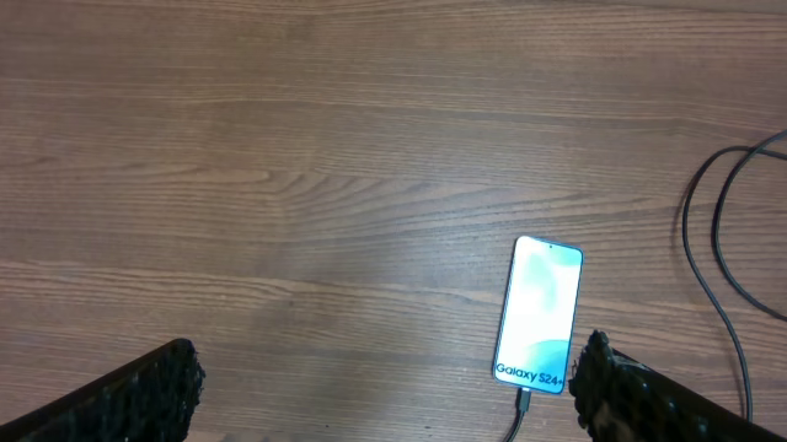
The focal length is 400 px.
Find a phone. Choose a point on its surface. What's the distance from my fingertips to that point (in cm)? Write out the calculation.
Where the fingertips would meet: pixel (390, 363), depth ≈ 9.5 cm
Phone: pixel (536, 323), depth ≈ 42.9 cm
Ahead = object depth - fingertip depth = 42.9 - 9.5 = 33.4 cm
Right of the fingertips ≈ 15.4 cm
Down from the fingertips ≈ 7.6 cm
Distance = √(ahead² + right² + down²) = √(33.4² + 15.4² + 7.6²) = 37.6 cm
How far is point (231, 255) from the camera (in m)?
0.446
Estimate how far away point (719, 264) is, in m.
0.449
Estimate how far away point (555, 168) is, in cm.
46.9
